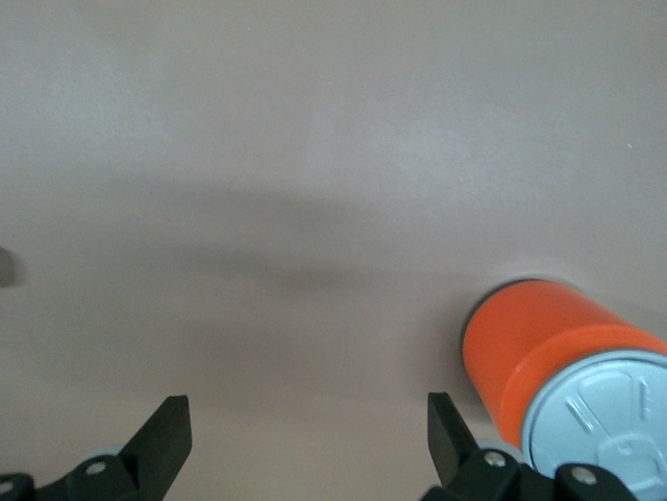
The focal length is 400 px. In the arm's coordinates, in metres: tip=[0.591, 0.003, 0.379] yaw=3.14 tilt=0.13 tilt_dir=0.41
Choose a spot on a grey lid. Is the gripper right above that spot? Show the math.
Grey lid: at (598, 412)
Spot straight below the gripper: (359, 248)
Offset right in the image ~ 0.213 m
Offset up in the image ~ -0.109 m
Image right, in the arm's axes = (cos(yaw), sin(yaw)) = (cos(3.14), sin(3.14)) = (-1.000, 0.002)
Image up, in the arm's axes = (-sin(yaw), cos(yaw)) = (-0.002, -1.000)
Move = offset right * image right + offset up * image up = 0.213 * (-1.000, 0.002) + (-0.109) * (-0.002, -1.000) = (-0.213, 0.109) m
New position = tip + move = (0.591, 0.003) + (-0.213, 0.109) = (0.378, 0.112) m
Length of the move = sqrt((-0.213)**2 + 0.109**2) = 0.239 m
Lined up (within 0.02 m)? 0.239 >= 0.02, so no
